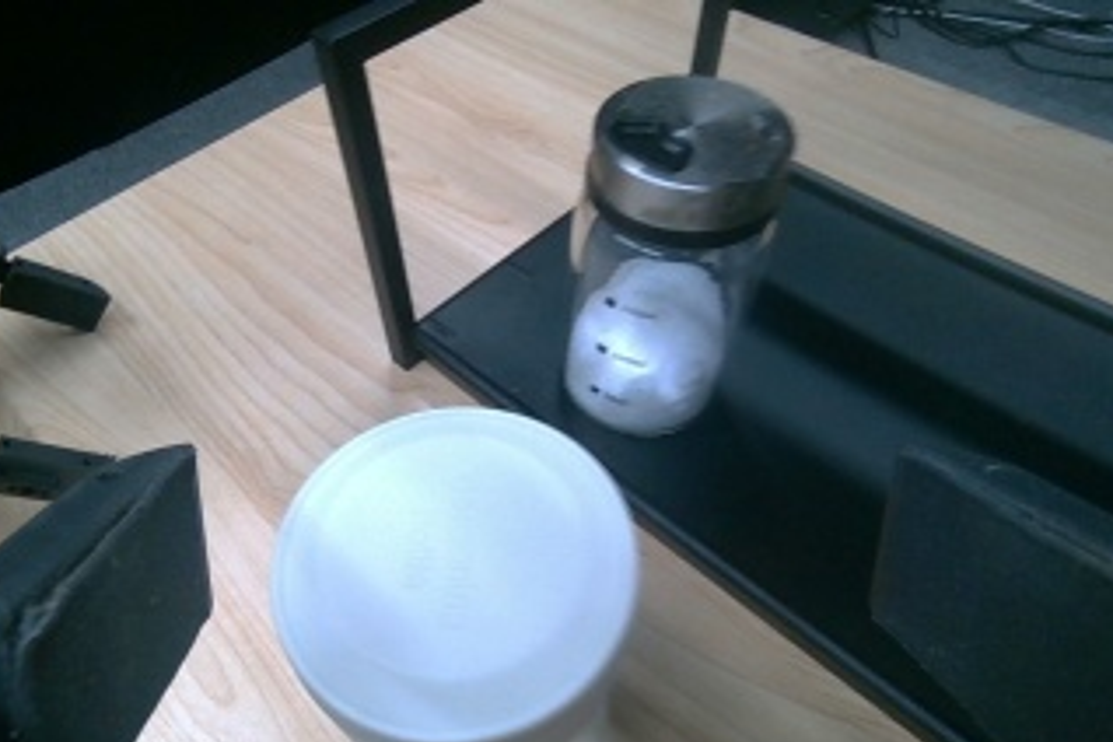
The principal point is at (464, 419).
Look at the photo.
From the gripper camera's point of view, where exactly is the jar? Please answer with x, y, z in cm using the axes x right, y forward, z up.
(6.0, 19.8, 7.4)
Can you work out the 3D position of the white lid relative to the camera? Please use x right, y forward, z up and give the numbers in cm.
(-0.1, 11.1, -2.2)
